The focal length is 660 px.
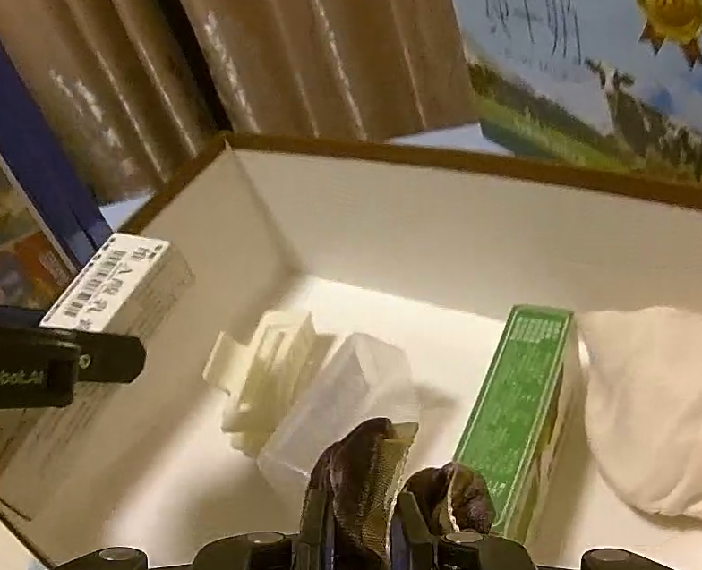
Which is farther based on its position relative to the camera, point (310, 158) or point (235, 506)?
point (310, 158)

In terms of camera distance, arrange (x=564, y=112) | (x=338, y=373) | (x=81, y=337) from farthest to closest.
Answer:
(x=564, y=112) > (x=338, y=373) > (x=81, y=337)

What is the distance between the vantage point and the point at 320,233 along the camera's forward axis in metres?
0.42

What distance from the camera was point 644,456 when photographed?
0.25m

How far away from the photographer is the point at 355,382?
1.014 ft

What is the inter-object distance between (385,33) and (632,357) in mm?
1302

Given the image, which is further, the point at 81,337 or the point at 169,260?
the point at 169,260

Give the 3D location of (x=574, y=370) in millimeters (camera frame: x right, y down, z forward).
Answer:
(105, 39, 302)

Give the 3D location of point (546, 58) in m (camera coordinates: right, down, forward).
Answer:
(0.122, -0.145, 0.394)

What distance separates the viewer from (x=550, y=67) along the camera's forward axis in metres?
0.40

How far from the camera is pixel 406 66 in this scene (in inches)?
58.46

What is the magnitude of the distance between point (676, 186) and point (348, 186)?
0.587 ft

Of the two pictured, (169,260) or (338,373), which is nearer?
(169,260)

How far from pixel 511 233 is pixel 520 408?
9.3 centimetres

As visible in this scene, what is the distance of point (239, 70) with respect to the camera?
4.818ft

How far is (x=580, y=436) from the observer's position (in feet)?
1.00

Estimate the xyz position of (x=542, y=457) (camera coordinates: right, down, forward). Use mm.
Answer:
(81, 72, 269)

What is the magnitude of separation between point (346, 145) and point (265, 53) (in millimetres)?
1220

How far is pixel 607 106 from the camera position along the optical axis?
0.37 metres

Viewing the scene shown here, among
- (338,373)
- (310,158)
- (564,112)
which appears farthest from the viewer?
(564,112)

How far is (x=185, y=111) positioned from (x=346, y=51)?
0.41 meters

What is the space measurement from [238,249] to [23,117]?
0.17m

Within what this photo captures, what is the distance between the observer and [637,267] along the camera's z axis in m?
0.28
